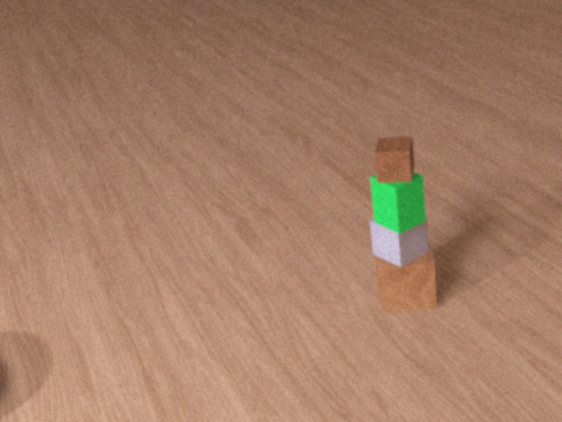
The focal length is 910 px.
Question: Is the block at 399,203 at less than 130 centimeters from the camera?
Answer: Yes.

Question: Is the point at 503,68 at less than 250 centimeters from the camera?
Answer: Yes.

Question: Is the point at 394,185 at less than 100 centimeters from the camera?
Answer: Yes.

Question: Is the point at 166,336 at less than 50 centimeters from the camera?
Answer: No.

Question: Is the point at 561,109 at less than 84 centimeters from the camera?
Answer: No.

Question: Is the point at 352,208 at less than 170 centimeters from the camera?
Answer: Yes.

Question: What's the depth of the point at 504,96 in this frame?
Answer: About 126.7 centimeters.

